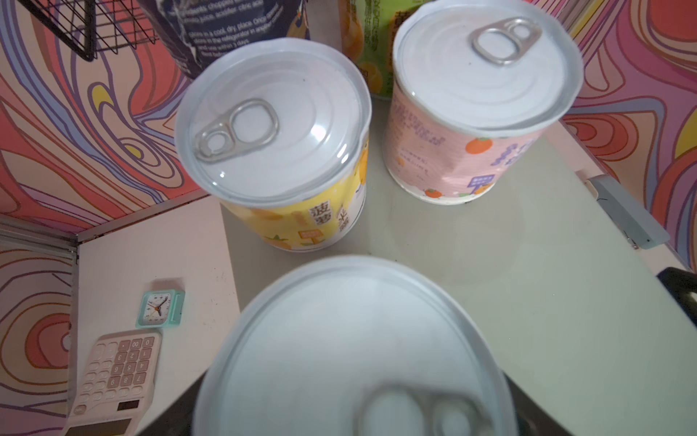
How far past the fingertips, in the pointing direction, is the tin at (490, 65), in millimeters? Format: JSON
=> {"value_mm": 55}
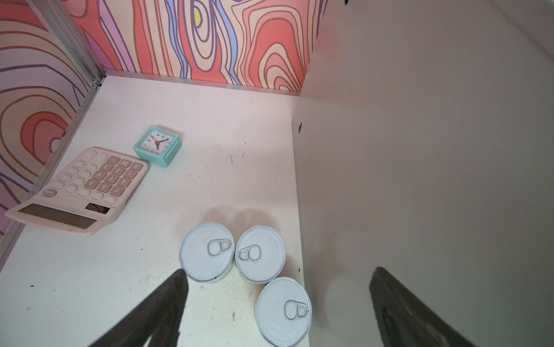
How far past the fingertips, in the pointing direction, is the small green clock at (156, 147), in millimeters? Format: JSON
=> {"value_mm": 294}
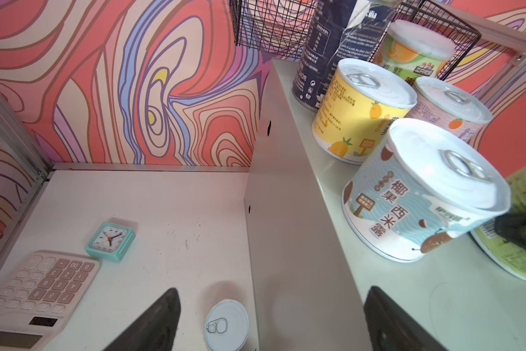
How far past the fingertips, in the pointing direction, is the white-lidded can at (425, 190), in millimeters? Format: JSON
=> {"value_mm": 39}
